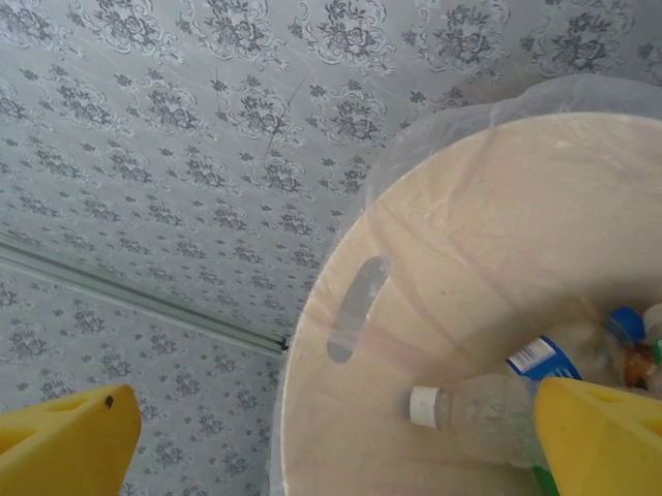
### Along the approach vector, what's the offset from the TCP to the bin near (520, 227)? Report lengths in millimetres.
204

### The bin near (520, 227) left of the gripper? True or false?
False

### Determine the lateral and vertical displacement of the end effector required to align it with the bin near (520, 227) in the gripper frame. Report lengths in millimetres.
138 to the right, 40 down

